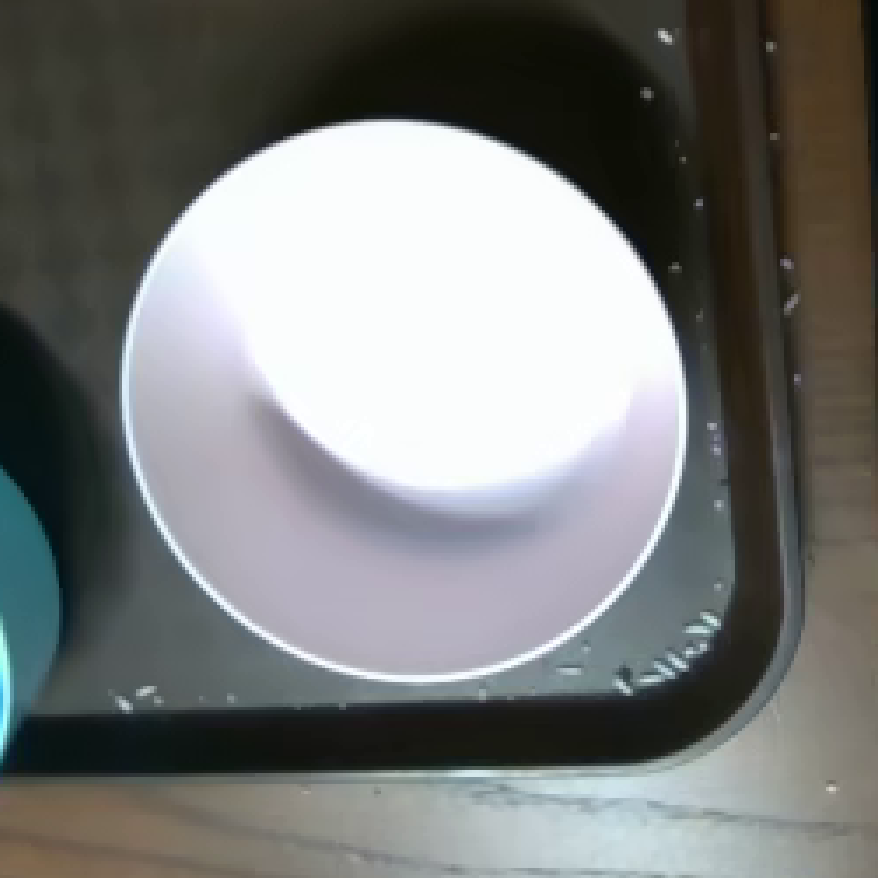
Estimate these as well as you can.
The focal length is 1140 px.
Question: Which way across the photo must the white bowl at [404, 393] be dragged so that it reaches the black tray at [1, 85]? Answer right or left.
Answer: Left

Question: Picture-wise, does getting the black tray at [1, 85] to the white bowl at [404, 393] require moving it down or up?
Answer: Down

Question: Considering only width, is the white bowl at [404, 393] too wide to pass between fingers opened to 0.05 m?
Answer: Yes

